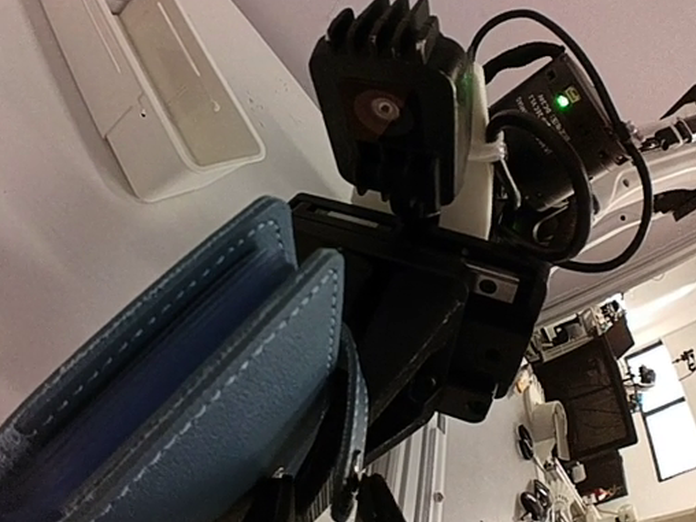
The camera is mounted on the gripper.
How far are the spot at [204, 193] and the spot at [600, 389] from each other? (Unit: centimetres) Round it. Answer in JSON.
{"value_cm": 182}
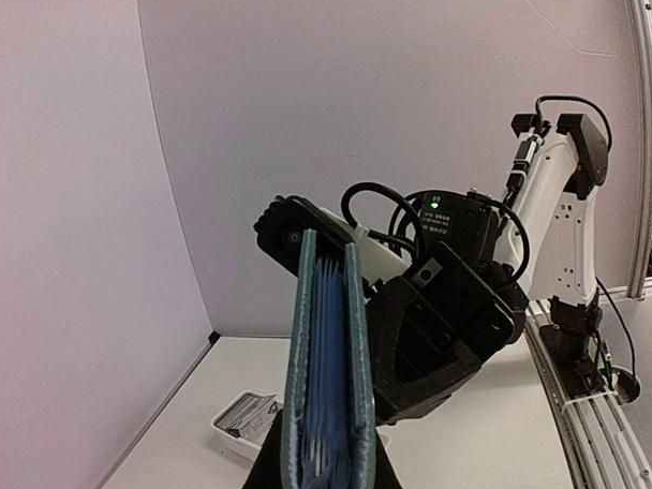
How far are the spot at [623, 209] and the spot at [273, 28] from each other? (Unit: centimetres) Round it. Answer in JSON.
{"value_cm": 81}
